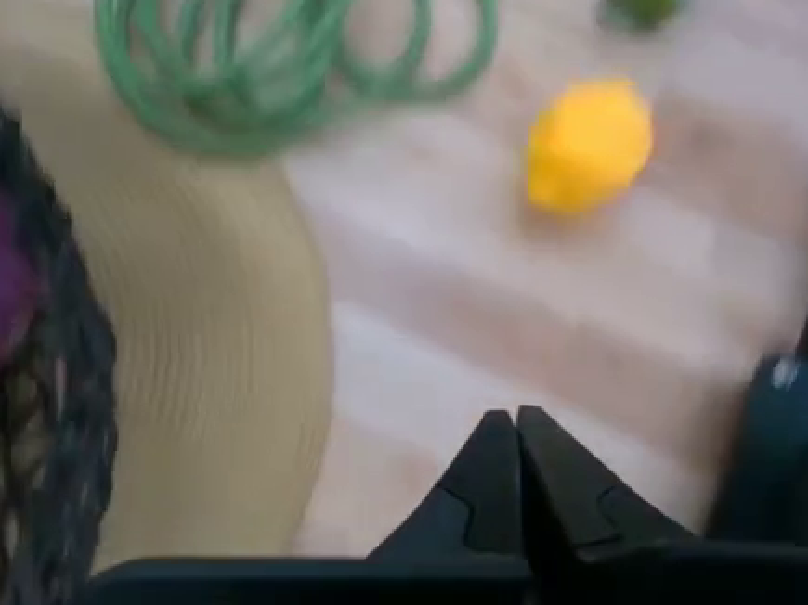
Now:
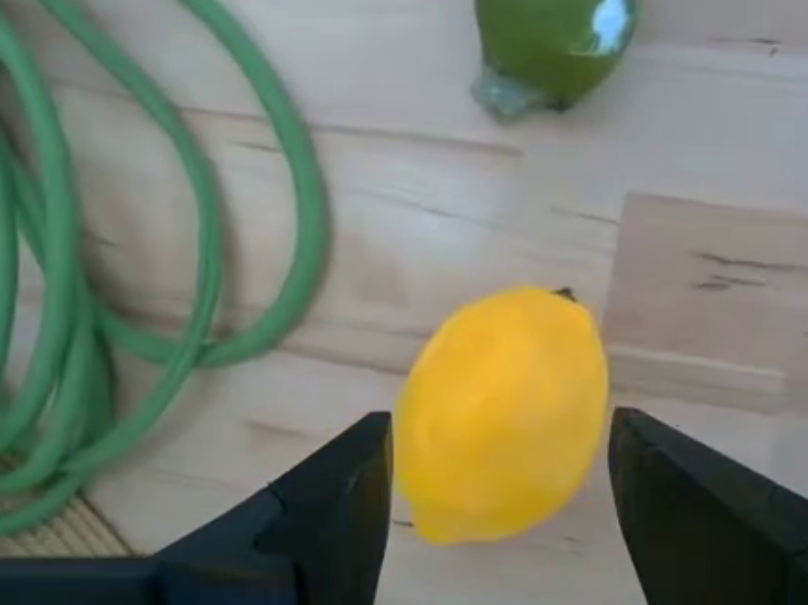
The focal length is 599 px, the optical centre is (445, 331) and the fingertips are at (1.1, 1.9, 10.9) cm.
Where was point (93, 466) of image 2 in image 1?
[297, 128]
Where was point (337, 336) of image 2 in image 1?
[479, 107]
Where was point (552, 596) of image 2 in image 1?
[575, 284]
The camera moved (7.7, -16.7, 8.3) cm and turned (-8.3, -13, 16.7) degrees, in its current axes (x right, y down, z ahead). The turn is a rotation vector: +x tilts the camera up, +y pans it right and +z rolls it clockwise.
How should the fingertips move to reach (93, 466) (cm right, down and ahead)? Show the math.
In image 1: (297, 128)
Lens distortion: small
Without the rotation = (297, 128) rotated by (8.3, 13, -16.7) degrees = (365, 71)
Parallax in y = 71 - 466 = -395 px
Pixels from centre = 71 - 331 = -260 px
Depth = (focal length * move down - pixels from centre * move ahead) / parallax = (599 * (-16.7) - (-260) * 8.3) / (-395) = (-10003.3 - (-2158)) / (-395) = -7845.3 / (-395) = 19.9 cm
Right of the camera: about -11.9 cm
Down from the camera: about 4.5 cm
From the fingertips = (right, down, depth) - fingertips = (-11.9, 4.5, 19.9) - (1.1, 1.9, 10.9) = (-13.0, 2.6, 9.0) cm
Between the fingers? no
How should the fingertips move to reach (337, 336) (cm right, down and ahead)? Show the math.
In image 1: (479, 107)
Lens distortion: small
Without the rotation = (479, 107) rotated by (8.3, 13, -16.7) degrees = (538, -27)
Parallax in y = -27 - 336 = -363 px
Pixels from centre = -27 - 331 = -358 px
Depth = (focal length * move down - pixels from centre * move ahead) / parallax = (599 * (-16.7) - (-358) * 8.3) / (-363) = (-10003.3 - (-2971.4)) / (-363) = -7031.9 / (-363) = 19.4 cm
Right of the camera = (x - centre x) * depth / focal length = (337 - 445) * 19.4 / 599 = -3.5 cm
Down from the camera = (y - centre y) * depth / focal length = (336 - 331) * 19.4 / 599 = 0.2 cm
From the fingertips = (right, down, depth) - fingertips = (-3.5, 0.2, 19.4) - (1.1, 1.9, 10.9) = (-4.6, -1.7, 8.5) cm
Between the fingers? no
